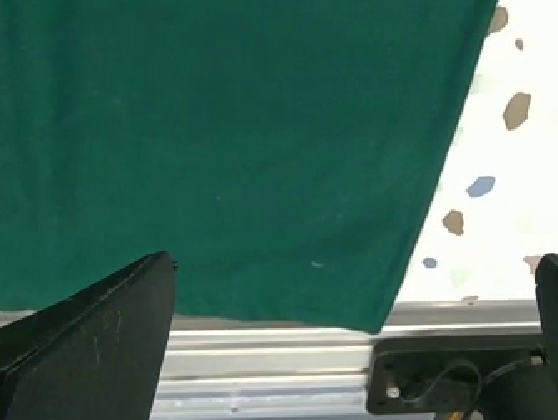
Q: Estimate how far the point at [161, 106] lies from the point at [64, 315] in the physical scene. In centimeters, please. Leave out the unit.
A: 18.4
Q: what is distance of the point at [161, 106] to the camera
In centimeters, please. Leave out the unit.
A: 28.3
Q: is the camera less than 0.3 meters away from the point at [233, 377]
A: No
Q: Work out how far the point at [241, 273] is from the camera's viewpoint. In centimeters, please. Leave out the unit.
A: 35.0
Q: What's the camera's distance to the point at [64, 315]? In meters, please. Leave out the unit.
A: 0.109
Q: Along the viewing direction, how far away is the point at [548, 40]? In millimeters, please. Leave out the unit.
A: 265
